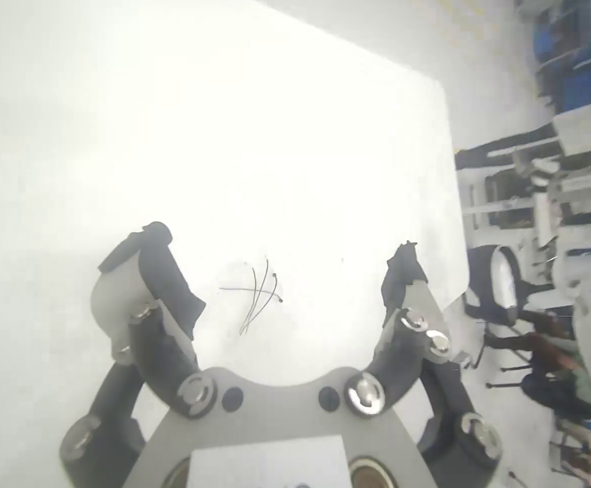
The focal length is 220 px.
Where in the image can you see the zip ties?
(259, 297)

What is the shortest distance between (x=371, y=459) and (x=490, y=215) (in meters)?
3.29

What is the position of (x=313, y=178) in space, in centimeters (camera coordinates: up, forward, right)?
(10.4, 35.1, 2.7)

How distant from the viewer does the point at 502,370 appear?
96.69 inches

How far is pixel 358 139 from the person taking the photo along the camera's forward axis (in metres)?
0.42

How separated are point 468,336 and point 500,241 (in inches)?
50.96

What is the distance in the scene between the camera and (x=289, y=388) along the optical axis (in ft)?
0.20

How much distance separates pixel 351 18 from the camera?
161.6 centimetres

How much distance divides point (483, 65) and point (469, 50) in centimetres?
39.6

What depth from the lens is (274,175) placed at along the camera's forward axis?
12.21 inches

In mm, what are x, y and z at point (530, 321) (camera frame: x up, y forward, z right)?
(-620, 1904, 1889)

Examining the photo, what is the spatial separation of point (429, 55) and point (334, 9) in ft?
4.10

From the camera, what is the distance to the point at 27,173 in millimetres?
172

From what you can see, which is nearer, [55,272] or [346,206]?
[55,272]

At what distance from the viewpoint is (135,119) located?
218 mm

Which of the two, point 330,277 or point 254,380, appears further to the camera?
point 330,277

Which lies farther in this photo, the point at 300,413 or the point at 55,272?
the point at 55,272

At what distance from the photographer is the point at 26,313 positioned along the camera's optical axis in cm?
17.0
